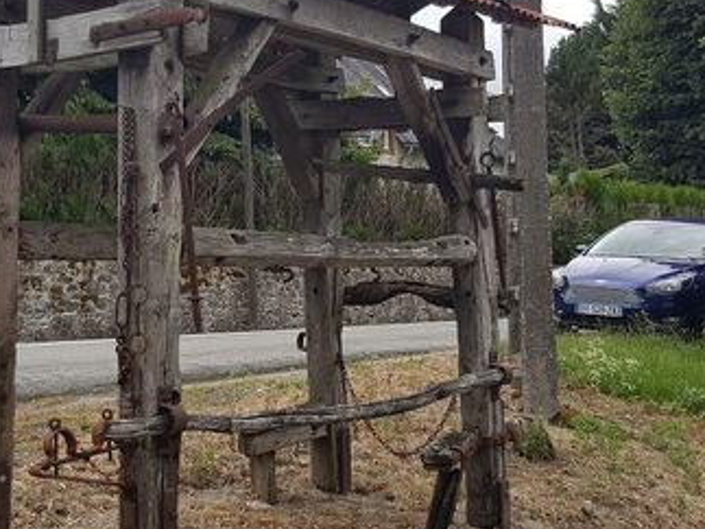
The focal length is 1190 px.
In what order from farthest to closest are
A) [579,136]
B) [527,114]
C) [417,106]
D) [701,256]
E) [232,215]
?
[579,136] → [232,215] → [701,256] → [527,114] → [417,106]

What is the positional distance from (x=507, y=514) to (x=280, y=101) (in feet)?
7.86

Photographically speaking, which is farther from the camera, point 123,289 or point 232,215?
point 232,215

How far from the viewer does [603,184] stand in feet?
96.3

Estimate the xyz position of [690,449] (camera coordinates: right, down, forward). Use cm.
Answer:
(246, 134, 900)

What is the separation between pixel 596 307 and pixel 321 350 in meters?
6.86

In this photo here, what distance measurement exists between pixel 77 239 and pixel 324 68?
1972mm

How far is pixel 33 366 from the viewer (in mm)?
12234

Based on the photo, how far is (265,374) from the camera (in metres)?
11.7

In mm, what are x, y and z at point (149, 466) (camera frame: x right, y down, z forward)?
(-685, 683, 3995)

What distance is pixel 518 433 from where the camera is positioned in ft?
20.6

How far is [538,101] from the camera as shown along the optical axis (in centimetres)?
869

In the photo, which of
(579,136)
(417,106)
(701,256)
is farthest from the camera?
(579,136)

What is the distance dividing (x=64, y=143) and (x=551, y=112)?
34159 millimetres

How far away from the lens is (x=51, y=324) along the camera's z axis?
1763 centimetres

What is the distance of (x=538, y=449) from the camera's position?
308 inches

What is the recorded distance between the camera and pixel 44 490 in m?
6.06

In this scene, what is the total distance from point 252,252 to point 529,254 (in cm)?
446

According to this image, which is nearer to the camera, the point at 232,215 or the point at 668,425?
the point at 668,425

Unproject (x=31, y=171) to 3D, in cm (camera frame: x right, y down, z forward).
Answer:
(-514, -149, 1869)

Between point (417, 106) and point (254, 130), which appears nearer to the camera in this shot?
point (417, 106)

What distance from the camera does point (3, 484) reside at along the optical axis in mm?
4669

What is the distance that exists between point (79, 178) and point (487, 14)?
1396cm
